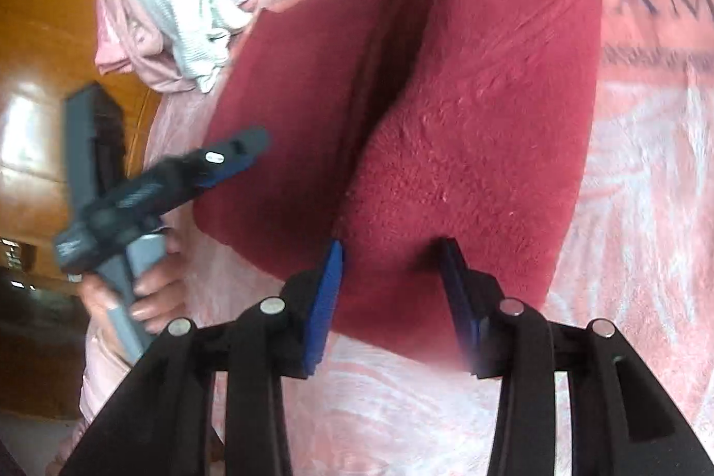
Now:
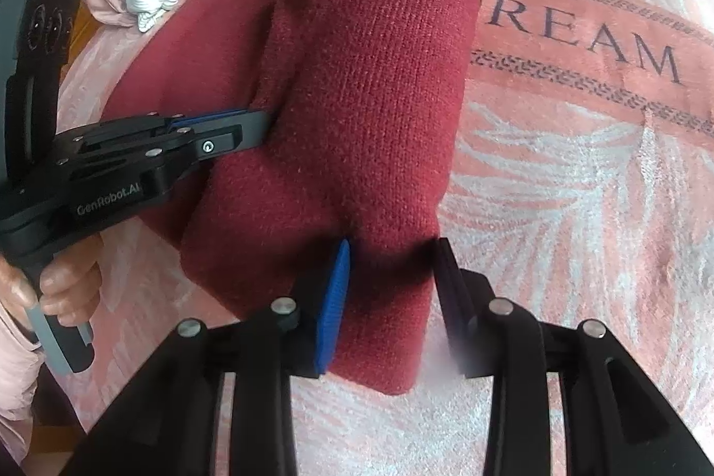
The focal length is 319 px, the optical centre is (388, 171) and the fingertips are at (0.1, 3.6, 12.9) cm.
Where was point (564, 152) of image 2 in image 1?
[606, 137]
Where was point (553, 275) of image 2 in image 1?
[607, 263]
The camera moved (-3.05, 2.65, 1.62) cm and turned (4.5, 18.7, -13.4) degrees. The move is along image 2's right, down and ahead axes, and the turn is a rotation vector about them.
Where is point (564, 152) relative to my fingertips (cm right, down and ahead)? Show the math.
In image 1: (606, 137)
Lens distortion: too large to triangulate
Depth ~ 15.6 cm
Right of the camera ~ 9.6 cm
Down from the camera ~ -1.1 cm
From the fingertips = (right, down, depth) - fingertips = (9.6, -1.1, 15.6) - (0.1, 3.6, 12.9) = (9.5, -4.7, 2.7) cm
Between the fingers? no
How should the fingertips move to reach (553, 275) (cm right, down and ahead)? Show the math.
In image 1: (607, 263)
Lens distortion: too large to triangulate
Depth ~ 13.5 cm
Right of the camera ~ 8.1 cm
Down from the camera ~ 5.1 cm
From the fingertips = (right, down, depth) - fingertips = (8.1, 5.1, 13.5) - (0.1, 3.6, 12.9) = (8.0, 1.5, 0.6) cm
Between the fingers? no
